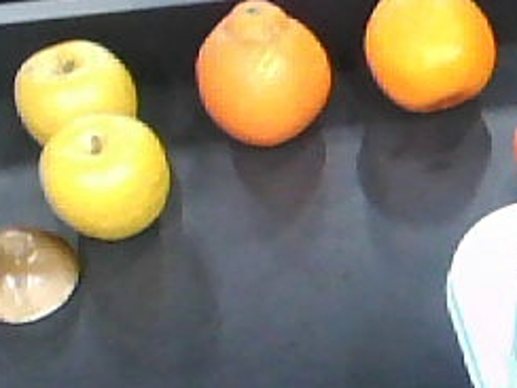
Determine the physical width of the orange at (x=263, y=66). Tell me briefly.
roughly 0.092 metres
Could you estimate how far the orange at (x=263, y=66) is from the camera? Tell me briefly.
0.713 metres or so.
